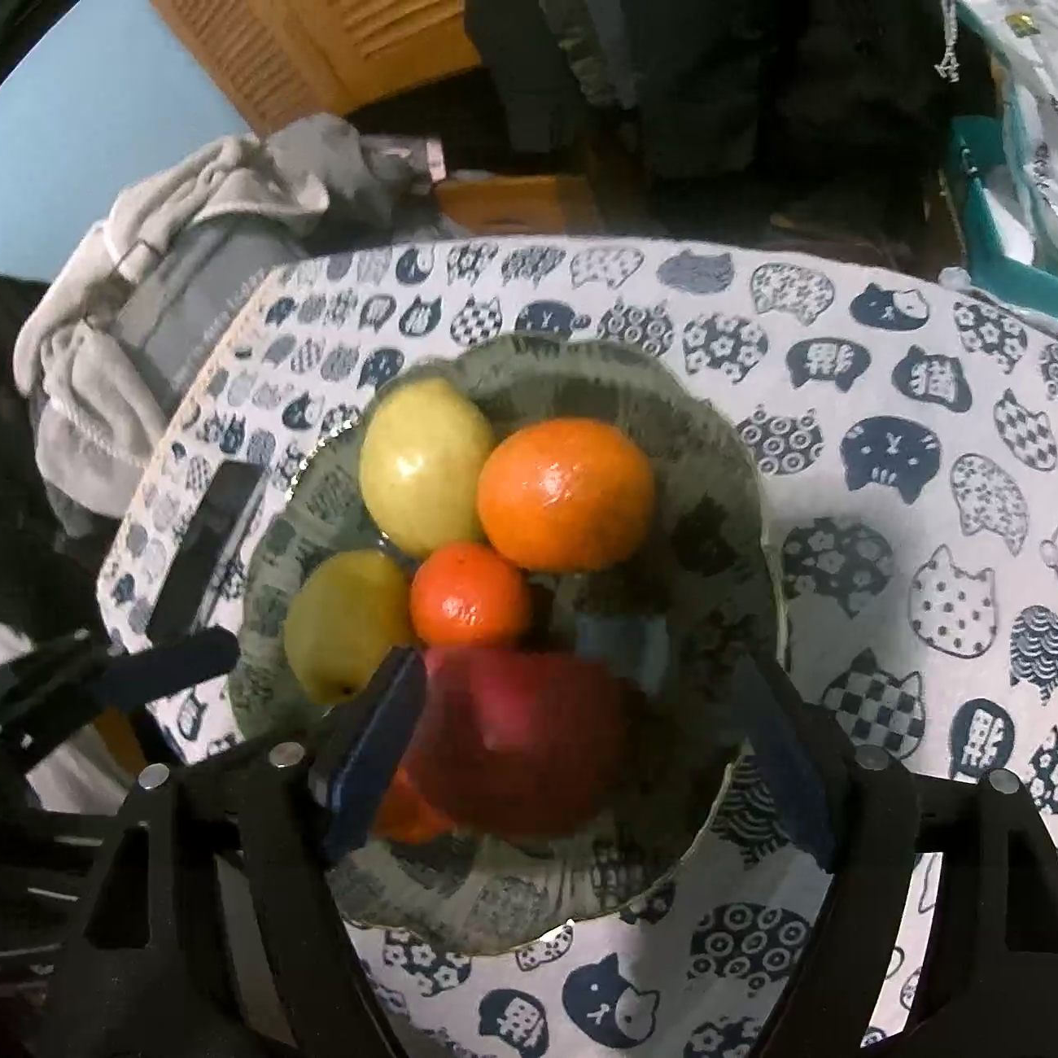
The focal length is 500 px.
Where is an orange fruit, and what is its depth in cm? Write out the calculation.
Pixel: (566, 490)
Edges: (477, 495), (654, 495)
Size in the image = 654 - 477 = 177 px
True size ~ 6.3 cm
Distance = focal length * true size / size in the image = 500 * 6.3 / 177 = 17.8 cm
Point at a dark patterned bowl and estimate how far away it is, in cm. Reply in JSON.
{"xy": [476, 894], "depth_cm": 15.9}
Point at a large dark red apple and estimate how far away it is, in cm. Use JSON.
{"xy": [476, 758], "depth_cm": 12.3}
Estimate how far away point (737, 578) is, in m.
0.175
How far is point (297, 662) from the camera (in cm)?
17.1
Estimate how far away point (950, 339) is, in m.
0.165
